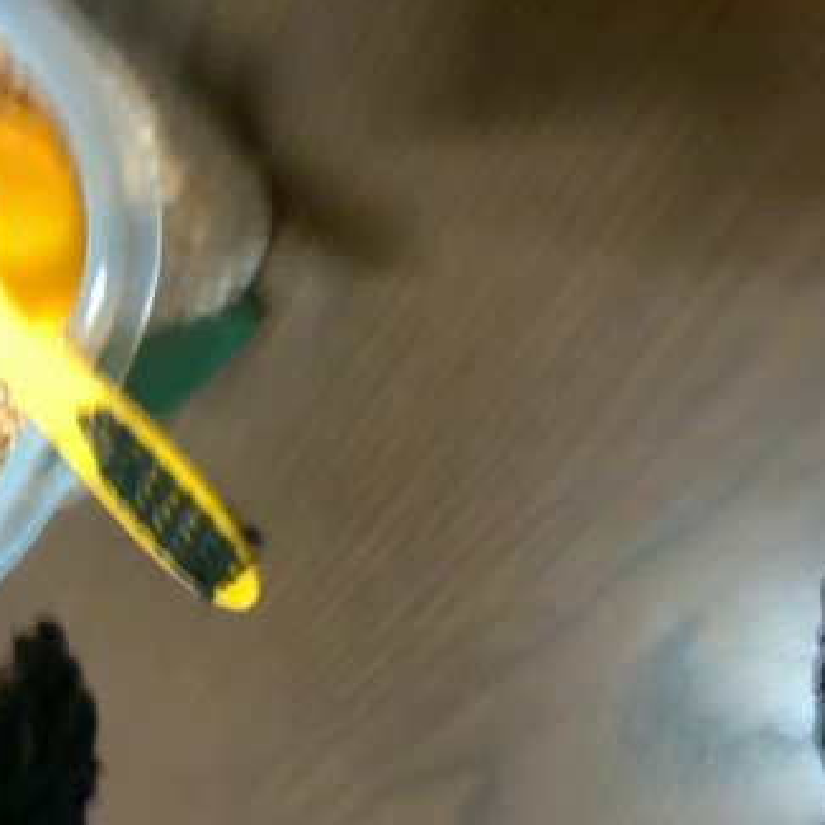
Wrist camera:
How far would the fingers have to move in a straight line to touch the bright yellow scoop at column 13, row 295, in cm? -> 13.5 cm
